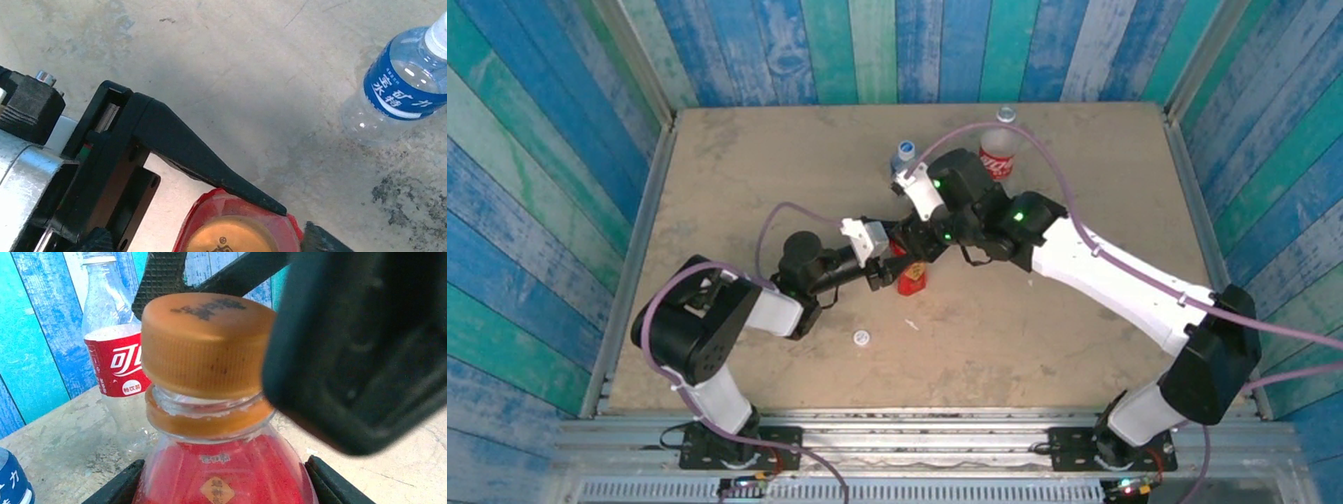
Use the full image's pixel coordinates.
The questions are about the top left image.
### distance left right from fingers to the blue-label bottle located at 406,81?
Right 5.8 inches.

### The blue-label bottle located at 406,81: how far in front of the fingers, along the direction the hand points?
5.8 inches.

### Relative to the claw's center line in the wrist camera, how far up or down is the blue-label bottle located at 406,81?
Up 0.4 inches.

